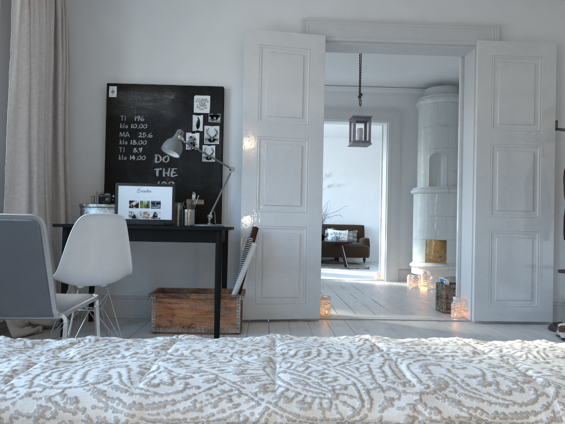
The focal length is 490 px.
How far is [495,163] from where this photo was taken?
13.3 feet

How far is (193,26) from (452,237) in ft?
14.2

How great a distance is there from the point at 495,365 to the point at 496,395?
71mm

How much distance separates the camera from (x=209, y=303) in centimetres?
345

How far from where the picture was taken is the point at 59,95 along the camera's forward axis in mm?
3714

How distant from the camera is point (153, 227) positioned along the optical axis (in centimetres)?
327

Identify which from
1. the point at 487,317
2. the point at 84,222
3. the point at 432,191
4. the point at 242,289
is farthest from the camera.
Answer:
the point at 432,191

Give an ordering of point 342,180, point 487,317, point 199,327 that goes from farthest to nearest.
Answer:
point 342,180 → point 487,317 → point 199,327

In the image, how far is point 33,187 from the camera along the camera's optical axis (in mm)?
3301

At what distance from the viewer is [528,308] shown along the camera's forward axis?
13.3 feet

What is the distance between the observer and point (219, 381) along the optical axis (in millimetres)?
529

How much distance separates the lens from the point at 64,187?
3.71 metres

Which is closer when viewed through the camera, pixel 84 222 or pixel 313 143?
pixel 84 222

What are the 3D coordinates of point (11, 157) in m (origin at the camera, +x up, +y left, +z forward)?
(0.41, 1.74, 3.14)

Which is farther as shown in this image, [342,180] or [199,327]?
[342,180]

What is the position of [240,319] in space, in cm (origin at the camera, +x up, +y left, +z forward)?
(-71, 30, 351)

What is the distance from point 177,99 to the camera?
158 inches

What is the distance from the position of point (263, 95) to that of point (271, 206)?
0.89 m

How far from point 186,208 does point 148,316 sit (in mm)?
935

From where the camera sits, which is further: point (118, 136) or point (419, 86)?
point (419, 86)

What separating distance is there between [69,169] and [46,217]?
0.53m

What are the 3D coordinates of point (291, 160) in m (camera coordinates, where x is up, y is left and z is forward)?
(0.49, -0.07, 3.97)

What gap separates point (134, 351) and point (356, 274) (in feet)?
25.2
